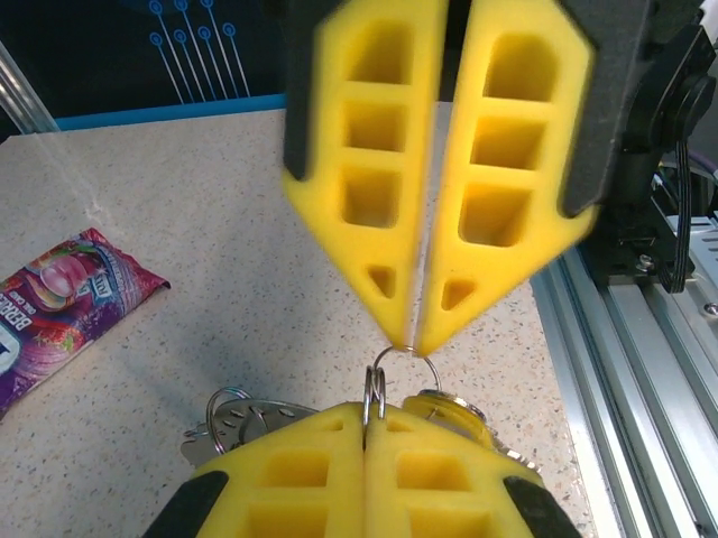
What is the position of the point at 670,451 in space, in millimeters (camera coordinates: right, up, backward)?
(175, -103, -242)

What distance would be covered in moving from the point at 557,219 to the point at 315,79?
0.05m

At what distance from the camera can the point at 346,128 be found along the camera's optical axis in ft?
0.25

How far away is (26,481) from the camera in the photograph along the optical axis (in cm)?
27.9

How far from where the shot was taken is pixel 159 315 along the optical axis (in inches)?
14.37

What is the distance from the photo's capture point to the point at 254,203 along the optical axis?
459 millimetres

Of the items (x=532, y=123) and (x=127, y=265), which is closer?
(x=532, y=123)

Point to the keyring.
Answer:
[374,395]

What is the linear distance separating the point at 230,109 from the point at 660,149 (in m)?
0.55

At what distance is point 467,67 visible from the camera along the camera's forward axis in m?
0.07

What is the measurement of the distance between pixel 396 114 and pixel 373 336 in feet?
0.85

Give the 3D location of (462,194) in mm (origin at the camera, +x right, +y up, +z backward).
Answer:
(17, 12, -72)

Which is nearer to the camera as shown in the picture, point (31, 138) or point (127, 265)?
point (127, 265)

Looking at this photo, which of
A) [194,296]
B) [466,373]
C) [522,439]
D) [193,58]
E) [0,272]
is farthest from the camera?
[193,58]

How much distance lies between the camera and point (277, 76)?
0.65 m

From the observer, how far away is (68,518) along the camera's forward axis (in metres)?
0.26

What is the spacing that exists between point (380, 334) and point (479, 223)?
246mm

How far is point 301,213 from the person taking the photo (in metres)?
0.08
